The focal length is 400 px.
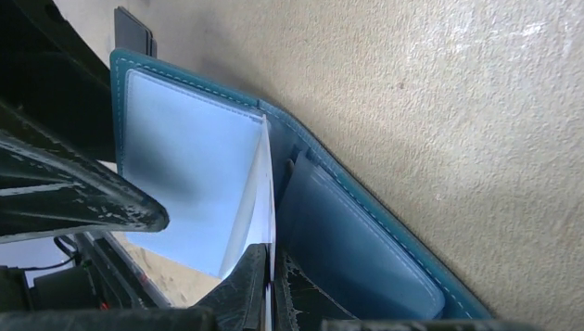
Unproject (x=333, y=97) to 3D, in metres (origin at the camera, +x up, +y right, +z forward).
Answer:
(0.021, 0.013, 0.126)

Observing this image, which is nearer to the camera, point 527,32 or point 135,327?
point 135,327

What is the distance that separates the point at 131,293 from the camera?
0.357 meters

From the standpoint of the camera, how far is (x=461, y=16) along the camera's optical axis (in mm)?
92

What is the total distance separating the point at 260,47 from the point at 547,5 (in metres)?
0.095

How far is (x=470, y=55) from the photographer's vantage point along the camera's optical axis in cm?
9.2

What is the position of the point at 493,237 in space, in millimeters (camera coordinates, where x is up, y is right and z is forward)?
(-17, 47, 94)

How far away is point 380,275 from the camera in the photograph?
0.391 feet

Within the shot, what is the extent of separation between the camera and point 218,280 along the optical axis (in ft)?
0.709

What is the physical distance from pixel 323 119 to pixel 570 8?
0.070 m

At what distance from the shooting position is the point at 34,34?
0.486 feet

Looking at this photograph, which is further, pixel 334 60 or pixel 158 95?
pixel 158 95

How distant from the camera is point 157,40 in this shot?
0.221 m

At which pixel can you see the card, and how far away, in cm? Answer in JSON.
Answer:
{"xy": [266, 198], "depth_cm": 14.6}

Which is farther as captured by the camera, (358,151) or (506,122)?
(358,151)

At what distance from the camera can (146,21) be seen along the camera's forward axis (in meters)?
0.229

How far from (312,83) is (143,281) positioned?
289 mm

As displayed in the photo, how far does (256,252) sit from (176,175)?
0.193 feet
